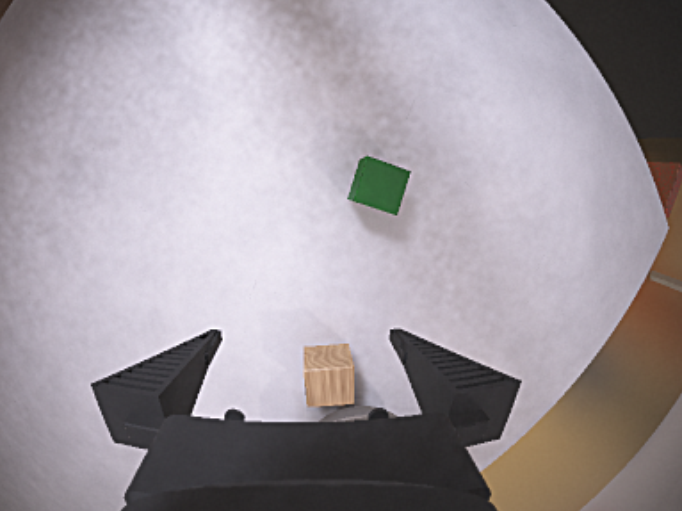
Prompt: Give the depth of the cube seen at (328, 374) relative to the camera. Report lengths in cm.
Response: 21.8 cm, roughly.

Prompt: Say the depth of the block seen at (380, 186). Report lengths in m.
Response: That's 0.197 m.

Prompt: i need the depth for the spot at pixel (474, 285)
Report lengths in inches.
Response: About 10.0 in from the camera.

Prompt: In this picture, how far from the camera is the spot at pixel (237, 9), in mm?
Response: The spot at pixel (237, 9) sits about 184 mm away.

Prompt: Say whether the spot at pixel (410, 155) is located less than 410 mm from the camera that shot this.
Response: Yes

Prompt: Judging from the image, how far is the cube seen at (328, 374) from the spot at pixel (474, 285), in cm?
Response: approx 14.2 cm

